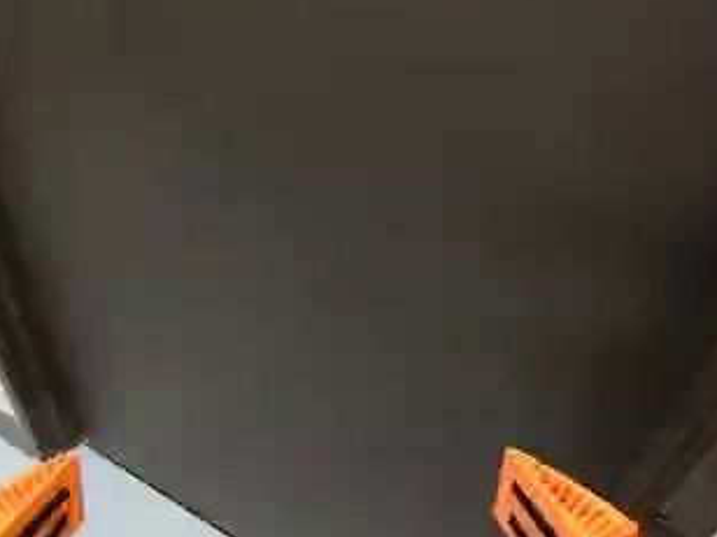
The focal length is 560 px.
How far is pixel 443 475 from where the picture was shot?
627 mm

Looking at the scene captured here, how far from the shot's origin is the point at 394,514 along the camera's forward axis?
700 mm

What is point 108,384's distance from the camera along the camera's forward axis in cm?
89.0

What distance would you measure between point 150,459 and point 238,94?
2.390 ft

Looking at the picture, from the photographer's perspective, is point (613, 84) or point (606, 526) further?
point (613, 84)

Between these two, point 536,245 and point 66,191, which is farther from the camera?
point 66,191

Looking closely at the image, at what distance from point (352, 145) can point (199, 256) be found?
0.822ft

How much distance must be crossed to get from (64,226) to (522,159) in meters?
0.599

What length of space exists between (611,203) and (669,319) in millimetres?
100

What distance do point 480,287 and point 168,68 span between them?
353 millimetres

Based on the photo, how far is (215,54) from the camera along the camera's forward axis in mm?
504

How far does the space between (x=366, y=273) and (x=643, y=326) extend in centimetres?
22.9

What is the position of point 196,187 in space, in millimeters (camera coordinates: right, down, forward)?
(-174, -86, 587)

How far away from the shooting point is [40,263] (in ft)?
2.641

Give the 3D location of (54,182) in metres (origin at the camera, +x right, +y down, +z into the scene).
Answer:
(-0.395, -0.113, 0.691)

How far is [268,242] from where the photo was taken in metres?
0.578

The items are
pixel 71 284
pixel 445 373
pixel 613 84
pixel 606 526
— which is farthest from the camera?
pixel 71 284

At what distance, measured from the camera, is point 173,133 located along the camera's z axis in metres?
0.568

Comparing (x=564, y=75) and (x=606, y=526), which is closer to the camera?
(x=606, y=526)

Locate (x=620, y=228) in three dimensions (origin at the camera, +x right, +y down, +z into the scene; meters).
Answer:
(0.181, -0.025, 0.429)

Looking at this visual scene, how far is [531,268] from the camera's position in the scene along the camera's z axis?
470 millimetres

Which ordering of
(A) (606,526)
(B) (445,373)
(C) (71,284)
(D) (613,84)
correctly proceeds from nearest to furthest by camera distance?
(A) (606,526), (D) (613,84), (B) (445,373), (C) (71,284)

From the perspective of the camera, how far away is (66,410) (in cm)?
102.2
